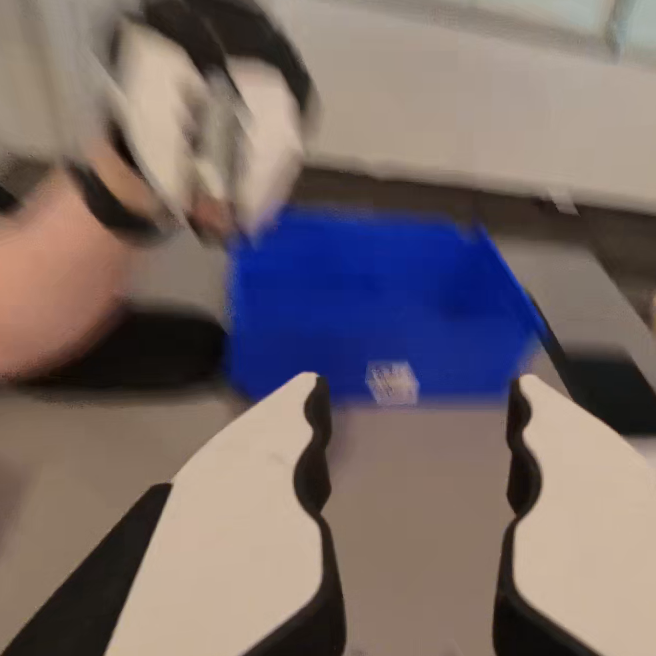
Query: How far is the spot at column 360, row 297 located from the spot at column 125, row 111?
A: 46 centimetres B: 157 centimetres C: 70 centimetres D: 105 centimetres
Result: A
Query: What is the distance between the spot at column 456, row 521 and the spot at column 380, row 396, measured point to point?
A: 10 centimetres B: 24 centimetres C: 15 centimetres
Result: C
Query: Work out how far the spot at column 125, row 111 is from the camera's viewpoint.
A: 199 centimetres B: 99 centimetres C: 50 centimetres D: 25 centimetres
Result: D
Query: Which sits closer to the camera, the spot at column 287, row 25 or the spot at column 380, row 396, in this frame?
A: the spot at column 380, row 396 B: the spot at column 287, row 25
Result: A
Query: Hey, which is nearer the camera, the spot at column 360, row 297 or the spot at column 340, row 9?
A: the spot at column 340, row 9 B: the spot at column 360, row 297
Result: B
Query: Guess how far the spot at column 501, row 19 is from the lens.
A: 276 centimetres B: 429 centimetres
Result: A
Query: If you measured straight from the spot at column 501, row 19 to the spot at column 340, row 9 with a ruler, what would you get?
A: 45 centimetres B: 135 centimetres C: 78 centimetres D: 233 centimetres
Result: C
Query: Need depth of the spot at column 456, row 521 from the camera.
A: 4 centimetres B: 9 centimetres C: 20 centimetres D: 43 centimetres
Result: D
